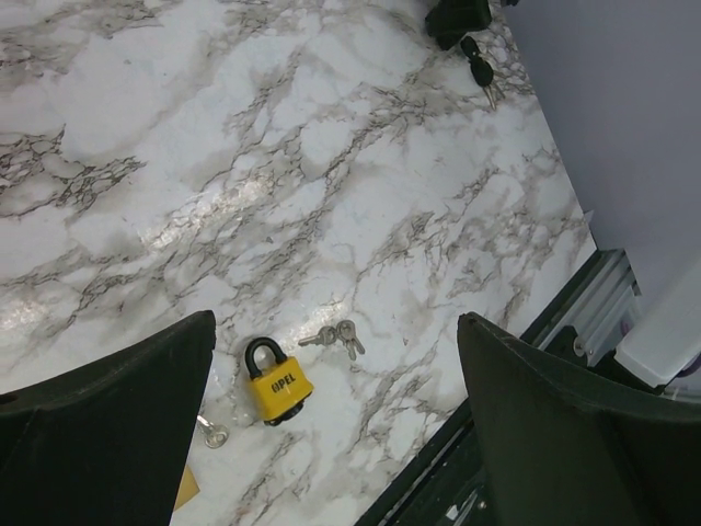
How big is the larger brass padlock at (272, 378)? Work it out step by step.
Actual size ≈ 7.1 cm
Opposite edges: (250, 343), (294, 414)
Size in the image = √((294 - 250)² + (414 - 343)²) = 84 px
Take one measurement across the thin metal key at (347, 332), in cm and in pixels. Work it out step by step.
Actual size ≈ 3.7 cm
Opposite edges: (343, 321), (356, 355)
Size in the image = √((356 - 343)² + (355 - 321)²) = 36 px
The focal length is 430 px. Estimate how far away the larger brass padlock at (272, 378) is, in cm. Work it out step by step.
Depth = focal length · actual size / size in the image = 430 · 7.1 / 84 = 36.3 cm
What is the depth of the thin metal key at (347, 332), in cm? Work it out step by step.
Depth = focal length · actual size / size in the image = 430 · 3.7 / 36 = 44.2 cm
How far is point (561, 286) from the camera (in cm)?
62.9
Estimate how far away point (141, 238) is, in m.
0.33
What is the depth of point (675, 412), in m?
0.06
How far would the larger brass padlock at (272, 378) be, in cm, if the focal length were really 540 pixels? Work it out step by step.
Depth = focal length · actual size / size in the image = 540 · 7.1 / 84 = 45.6 cm
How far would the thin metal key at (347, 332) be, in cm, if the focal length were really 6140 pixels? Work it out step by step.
Depth = focal length · actual size / size in the image = 6140 · 3.7 / 36 = 631.1 cm
